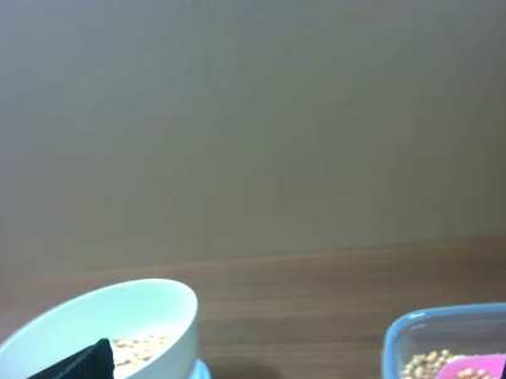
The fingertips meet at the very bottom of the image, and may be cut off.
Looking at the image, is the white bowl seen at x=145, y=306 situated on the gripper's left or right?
Left.
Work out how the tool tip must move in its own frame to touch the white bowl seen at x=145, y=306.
0.168 m left / 0.180 m down / 0.263 m forward.
